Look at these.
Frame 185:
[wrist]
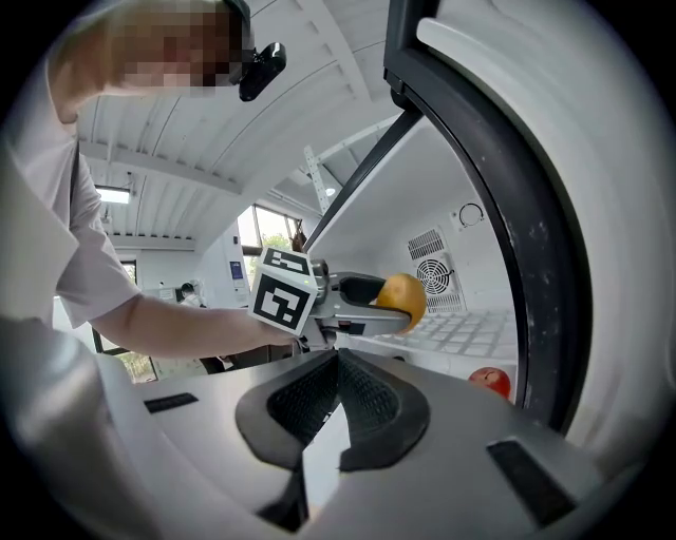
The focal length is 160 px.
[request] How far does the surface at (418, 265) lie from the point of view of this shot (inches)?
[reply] 14.0 in
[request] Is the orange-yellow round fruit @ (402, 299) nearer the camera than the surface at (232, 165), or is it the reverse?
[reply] the orange-yellow round fruit @ (402, 299)
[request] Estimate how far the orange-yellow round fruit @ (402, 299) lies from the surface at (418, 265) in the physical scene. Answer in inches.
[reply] 8.2 in
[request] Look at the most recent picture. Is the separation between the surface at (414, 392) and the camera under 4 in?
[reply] yes
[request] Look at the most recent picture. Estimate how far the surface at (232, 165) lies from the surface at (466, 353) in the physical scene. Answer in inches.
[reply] 95.8 in
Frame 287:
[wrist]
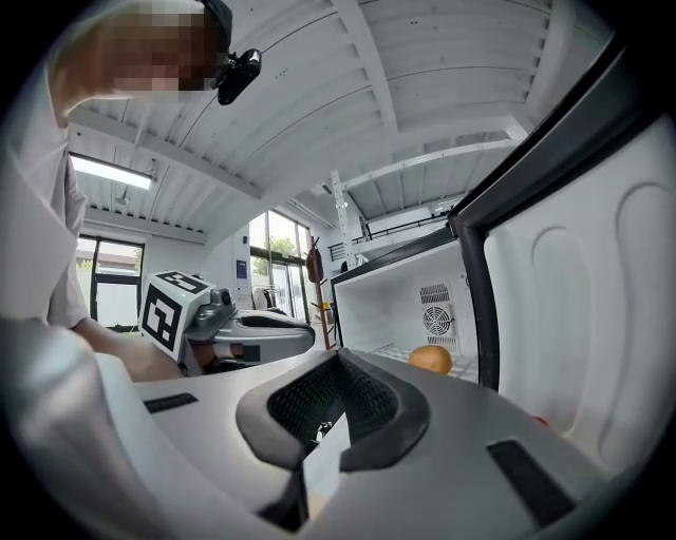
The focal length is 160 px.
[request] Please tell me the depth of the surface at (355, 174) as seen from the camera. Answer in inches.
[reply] 126.9 in
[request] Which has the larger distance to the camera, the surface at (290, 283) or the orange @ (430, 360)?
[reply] the surface at (290, 283)
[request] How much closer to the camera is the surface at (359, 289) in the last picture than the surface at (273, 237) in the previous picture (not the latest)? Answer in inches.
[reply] 172.4 in
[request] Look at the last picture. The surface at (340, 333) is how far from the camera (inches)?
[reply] 17.9 in
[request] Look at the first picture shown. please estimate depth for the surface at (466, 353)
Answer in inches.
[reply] 5.7 in
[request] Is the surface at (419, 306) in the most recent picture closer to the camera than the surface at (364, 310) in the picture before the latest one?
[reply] no
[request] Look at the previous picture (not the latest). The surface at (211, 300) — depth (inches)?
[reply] 108.7 in
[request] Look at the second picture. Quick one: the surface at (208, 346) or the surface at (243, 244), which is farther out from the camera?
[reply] the surface at (243, 244)
